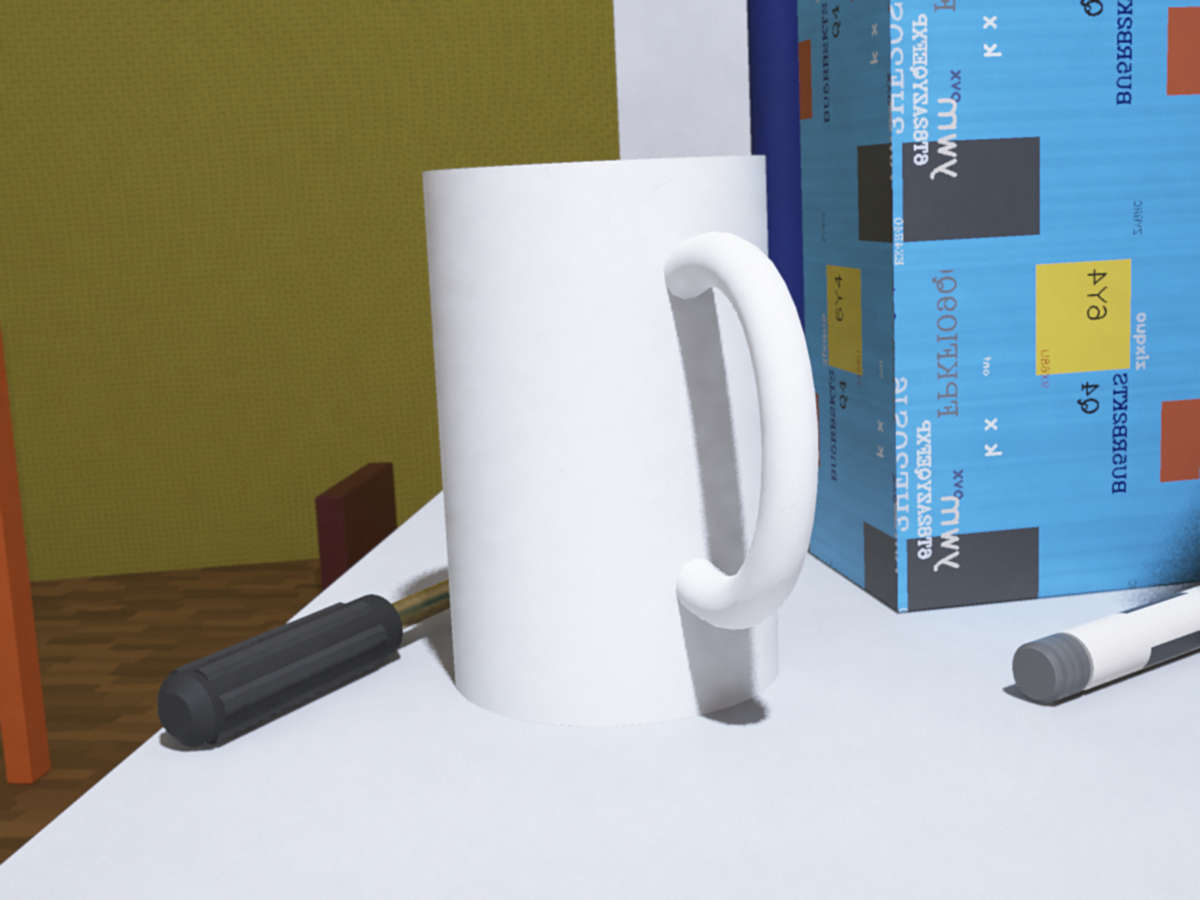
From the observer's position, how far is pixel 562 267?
11.19 inches

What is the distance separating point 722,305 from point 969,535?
0.351 ft

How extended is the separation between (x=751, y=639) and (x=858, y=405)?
0.300ft

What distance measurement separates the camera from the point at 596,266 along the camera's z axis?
0.283 metres

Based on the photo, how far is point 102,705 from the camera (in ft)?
7.571

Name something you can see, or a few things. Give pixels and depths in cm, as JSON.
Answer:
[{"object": "screwdriver", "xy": [288, 665], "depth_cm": 31.1}]

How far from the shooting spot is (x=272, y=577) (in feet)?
9.962

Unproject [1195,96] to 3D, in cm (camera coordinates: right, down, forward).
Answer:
(13.9, -8.2, 35.8)

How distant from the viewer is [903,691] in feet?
1.019

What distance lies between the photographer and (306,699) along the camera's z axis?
320 mm

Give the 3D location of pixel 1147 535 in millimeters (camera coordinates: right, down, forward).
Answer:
(133, 21, 374)

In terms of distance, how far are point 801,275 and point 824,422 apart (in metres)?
0.302

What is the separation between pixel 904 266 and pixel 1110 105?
6.1 cm

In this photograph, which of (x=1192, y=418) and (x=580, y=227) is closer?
(x=580, y=227)

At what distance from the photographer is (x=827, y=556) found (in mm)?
411

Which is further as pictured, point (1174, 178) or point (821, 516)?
point (821, 516)

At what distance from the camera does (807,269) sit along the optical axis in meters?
0.409

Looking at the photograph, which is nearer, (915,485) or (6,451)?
(915,485)
